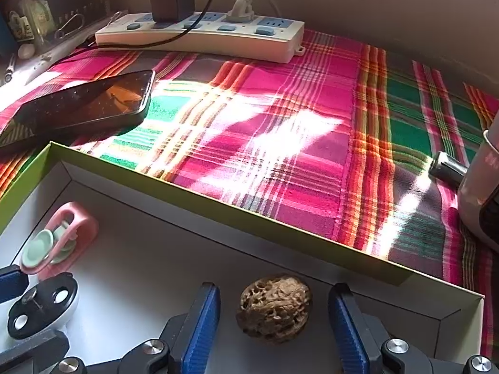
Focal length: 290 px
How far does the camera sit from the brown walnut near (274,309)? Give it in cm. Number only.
10.0
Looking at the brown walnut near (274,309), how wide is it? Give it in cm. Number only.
2.7
